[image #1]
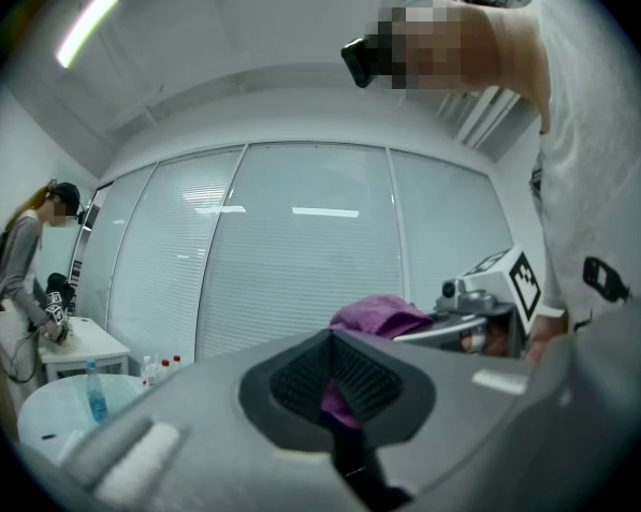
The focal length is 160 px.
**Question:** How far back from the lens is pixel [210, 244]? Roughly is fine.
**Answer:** ~901 mm

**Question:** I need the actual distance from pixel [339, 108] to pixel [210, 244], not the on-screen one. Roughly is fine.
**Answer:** ~1675 mm

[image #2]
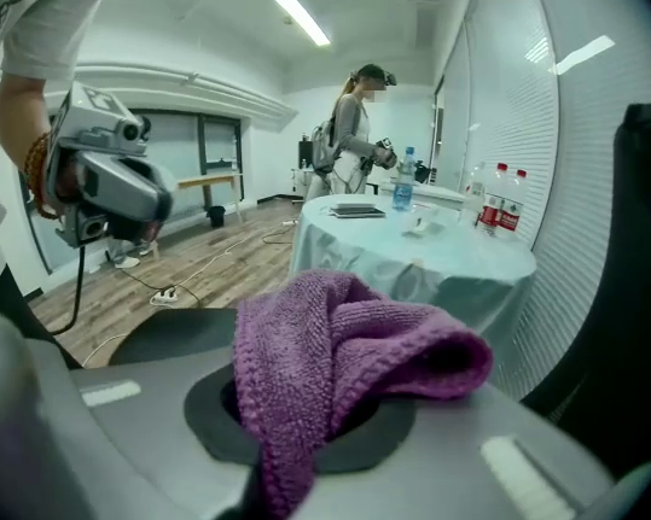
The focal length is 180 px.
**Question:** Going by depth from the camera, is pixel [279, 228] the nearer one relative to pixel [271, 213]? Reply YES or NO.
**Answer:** YES

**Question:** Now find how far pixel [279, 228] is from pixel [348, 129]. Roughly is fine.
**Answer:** ~1811 mm

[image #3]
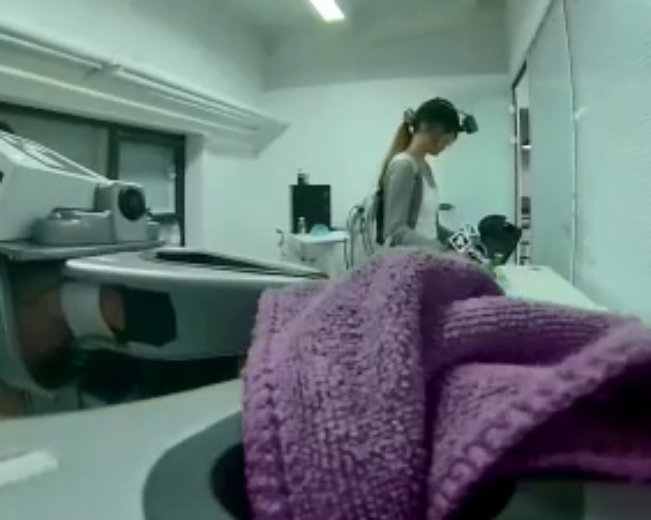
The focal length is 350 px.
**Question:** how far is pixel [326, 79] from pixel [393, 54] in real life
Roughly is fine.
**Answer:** ~909 mm

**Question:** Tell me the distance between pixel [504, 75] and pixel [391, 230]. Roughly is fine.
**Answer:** ~3167 mm

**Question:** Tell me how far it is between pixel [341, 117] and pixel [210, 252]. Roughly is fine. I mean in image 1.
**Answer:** ~1575 mm

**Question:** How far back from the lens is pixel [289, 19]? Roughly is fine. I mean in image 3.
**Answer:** ~3699 mm

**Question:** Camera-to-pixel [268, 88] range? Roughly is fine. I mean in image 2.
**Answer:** ~2712 mm

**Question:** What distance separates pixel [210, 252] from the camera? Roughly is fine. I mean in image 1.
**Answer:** ~891 mm

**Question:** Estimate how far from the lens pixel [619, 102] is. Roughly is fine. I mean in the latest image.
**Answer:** ~967 mm

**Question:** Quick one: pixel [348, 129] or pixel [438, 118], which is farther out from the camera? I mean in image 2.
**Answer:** pixel [438, 118]

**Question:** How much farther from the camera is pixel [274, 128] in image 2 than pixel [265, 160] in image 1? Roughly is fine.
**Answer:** 2419 mm

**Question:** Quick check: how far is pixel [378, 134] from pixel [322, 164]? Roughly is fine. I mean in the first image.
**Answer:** ~633 mm

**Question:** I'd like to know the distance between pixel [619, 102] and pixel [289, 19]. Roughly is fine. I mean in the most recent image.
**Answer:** ~3988 mm

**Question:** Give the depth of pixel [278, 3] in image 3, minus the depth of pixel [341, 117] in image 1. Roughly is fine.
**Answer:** 2096 mm

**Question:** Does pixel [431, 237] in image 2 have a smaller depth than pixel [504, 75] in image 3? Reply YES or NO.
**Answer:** YES

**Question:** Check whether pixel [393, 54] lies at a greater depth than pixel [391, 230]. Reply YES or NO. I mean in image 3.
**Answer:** YES

